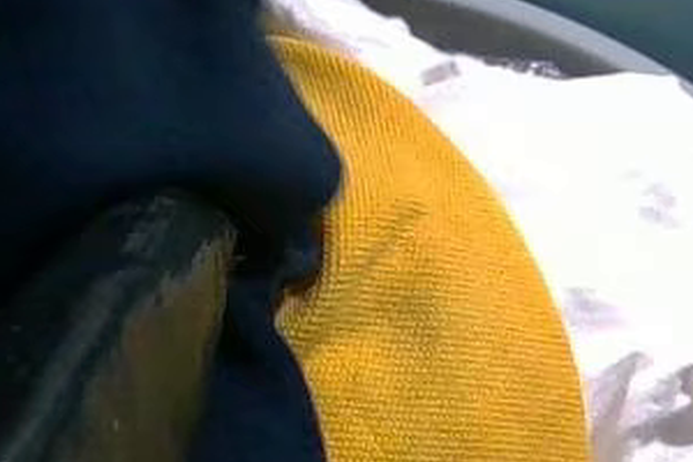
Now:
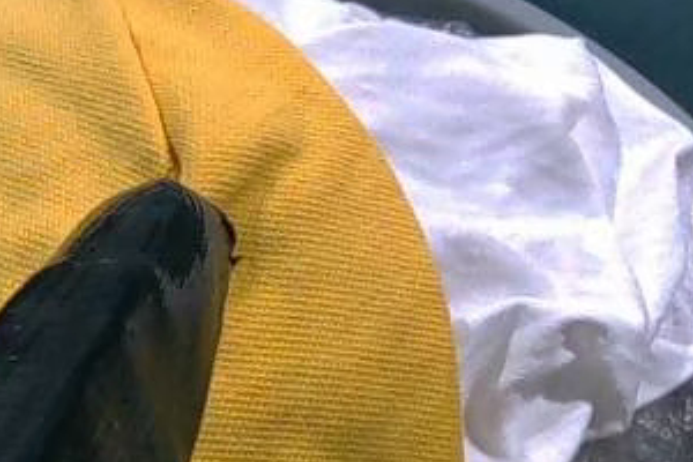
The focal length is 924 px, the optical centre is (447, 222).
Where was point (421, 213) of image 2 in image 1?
[544, 265]
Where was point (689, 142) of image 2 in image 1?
out of view
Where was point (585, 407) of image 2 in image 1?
out of view
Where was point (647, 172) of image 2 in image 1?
out of view
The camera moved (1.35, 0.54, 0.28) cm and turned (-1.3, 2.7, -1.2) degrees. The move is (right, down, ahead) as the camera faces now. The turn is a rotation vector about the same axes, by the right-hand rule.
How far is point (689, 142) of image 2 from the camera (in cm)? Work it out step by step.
In image 1: out of view, so can't triangulate
Estimated depth ≈ 20.8 cm
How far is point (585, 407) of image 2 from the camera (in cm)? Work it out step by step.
In image 1: out of view, so can't triangulate
Estimated depth ≈ 18.0 cm
